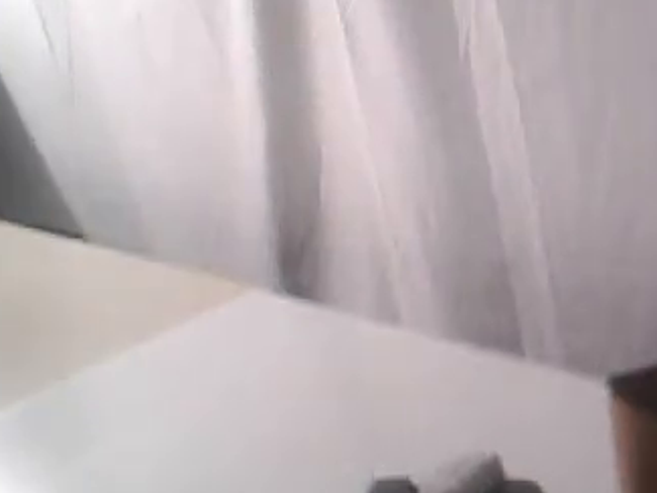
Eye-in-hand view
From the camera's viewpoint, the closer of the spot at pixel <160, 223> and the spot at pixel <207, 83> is the spot at pixel <207, 83>.
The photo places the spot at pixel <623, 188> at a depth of eighty-five centimetres.
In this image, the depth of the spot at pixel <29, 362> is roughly one hundred three centimetres.
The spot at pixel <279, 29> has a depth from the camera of one hundred twelve centimetres.
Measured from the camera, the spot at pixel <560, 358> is ninety-nine centimetres away.
